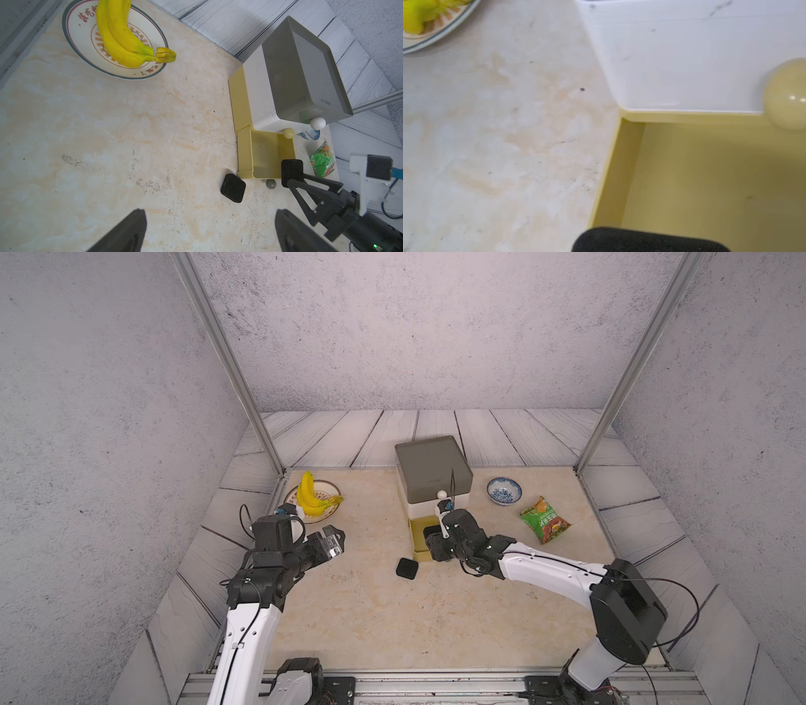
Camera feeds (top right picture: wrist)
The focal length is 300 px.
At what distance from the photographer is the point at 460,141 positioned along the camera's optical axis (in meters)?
0.322

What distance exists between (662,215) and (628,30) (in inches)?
5.38

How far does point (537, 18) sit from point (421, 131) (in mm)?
169

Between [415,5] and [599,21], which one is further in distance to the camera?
[415,5]

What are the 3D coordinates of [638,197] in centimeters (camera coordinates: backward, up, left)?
(-23.2, -5.4, -2.8)

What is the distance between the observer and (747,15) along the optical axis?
11.3 centimetres

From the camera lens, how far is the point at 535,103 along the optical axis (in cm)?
31.5

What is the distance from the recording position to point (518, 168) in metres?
0.286

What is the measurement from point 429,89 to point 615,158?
270 mm

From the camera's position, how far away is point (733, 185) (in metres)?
0.213

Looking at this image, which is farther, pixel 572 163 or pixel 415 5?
pixel 415 5

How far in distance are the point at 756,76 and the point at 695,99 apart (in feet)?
0.107

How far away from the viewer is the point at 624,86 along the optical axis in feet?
0.550

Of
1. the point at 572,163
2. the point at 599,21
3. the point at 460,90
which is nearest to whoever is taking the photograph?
the point at 599,21

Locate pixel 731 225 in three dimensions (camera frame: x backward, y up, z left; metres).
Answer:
(-0.201, -0.067, -0.093)

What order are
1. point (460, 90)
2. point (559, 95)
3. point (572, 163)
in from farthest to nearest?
point (460, 90), point (559, 95), point (572, 163)

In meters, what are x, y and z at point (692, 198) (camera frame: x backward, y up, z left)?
(-0.219, -0.053, -0.068)

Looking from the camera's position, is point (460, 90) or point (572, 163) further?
point (460, 90)

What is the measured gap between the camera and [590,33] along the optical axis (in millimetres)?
148

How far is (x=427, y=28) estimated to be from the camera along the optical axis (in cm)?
40.7

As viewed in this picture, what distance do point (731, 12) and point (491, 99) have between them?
27.7 centimetres

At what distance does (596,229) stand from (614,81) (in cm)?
9.2

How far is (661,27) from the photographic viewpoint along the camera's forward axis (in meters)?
0.127
